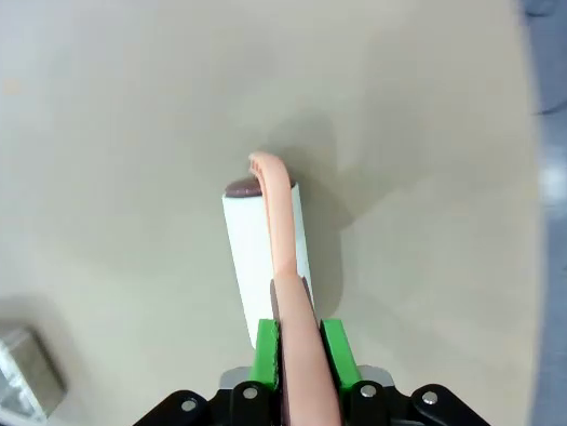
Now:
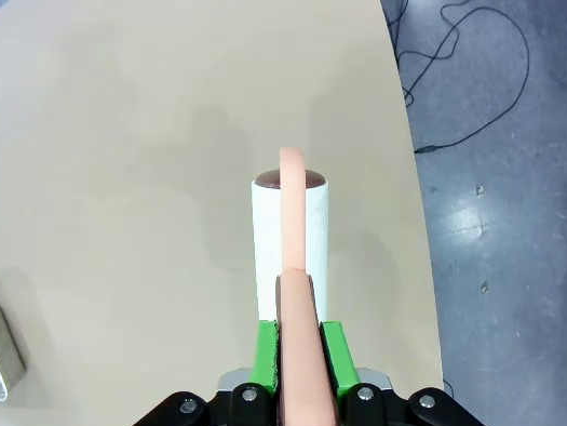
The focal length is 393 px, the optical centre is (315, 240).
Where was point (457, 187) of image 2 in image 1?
[548, 160]
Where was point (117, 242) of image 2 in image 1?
[146, 286]
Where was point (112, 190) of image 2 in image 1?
[133, 227]
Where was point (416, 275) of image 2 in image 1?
[517, 353]
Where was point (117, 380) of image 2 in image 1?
hidden
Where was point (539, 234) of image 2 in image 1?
out of view
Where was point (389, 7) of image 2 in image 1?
out of view
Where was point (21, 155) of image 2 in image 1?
[28, 175]
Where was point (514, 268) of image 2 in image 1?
out of view
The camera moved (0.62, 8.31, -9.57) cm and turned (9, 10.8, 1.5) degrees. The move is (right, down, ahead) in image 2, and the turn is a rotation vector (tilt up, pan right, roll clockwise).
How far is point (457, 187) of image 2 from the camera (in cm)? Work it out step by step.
In image 1: (548, 160)
Lens distortion: too large to triangulate
Depth ≈ 112.6 cm
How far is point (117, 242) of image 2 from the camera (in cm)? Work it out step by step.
In image 1: (146, 286)
Lens distortion: too large to triangulate
Depth ≈ 35.3 cm
